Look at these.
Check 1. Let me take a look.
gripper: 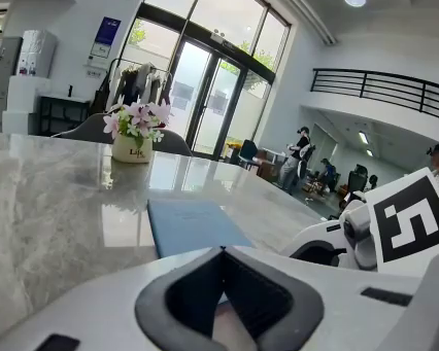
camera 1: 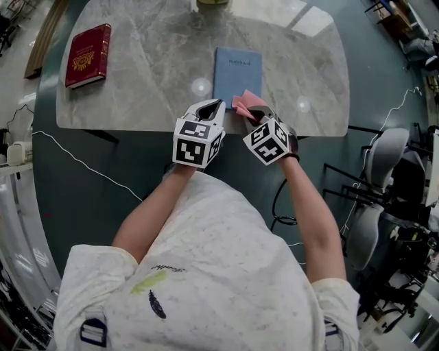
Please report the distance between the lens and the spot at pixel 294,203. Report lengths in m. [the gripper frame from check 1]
The depth of the spot at pixel 294,203 is 0.563 m.
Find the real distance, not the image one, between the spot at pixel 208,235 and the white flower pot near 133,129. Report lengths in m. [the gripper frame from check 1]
Going straight from the spot at pixel 208,235 to the white flower pot near 133,129 covers 0.318 m.
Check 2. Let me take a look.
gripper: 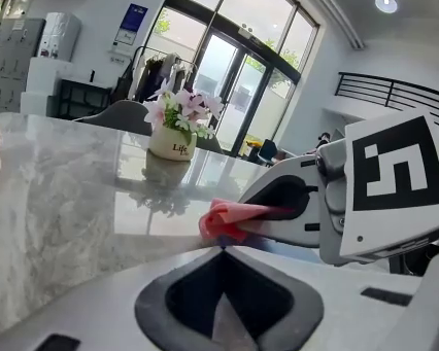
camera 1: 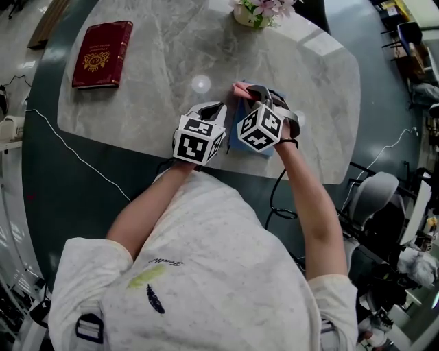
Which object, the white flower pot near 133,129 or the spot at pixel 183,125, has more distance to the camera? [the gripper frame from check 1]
Comparing how far the white flower pot near 133,129 and the spot at pixel 183,125 are from the camera, the farther is the spot at pixel 183,125.
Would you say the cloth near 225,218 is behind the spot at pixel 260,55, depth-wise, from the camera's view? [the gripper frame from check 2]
no
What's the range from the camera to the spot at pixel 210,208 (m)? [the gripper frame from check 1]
From the look of it, the spot at pixel 210,208 is 0.330 m from the camera.
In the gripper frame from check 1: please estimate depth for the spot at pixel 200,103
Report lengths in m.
The camera sees the spot at pixel 200,103 at a depth of 3.163 m.
